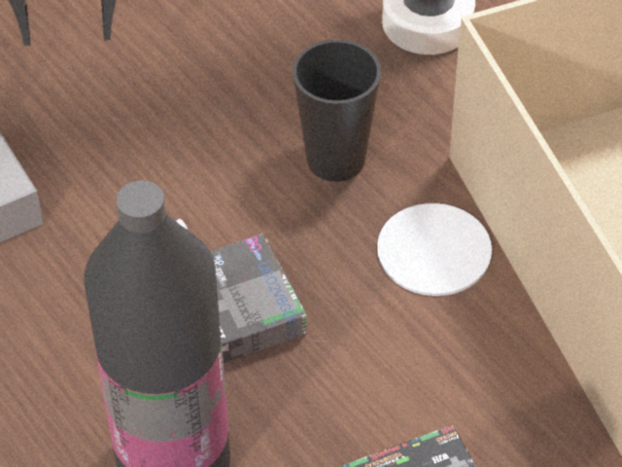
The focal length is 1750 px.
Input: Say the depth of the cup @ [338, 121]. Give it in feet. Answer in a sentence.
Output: It's roughly 4.8 feet from the lens.
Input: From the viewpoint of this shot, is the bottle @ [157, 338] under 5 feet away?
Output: yes
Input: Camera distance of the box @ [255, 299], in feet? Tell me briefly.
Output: 4.6 feet, roughly.
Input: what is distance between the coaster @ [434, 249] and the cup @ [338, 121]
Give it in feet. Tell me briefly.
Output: Roughly 0.4 feet.
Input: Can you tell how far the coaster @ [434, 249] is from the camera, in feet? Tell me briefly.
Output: 4.8 feet from the camera.
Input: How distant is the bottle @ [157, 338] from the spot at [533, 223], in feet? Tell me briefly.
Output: Just about 1.2 feet.
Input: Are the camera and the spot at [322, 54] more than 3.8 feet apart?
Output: yes
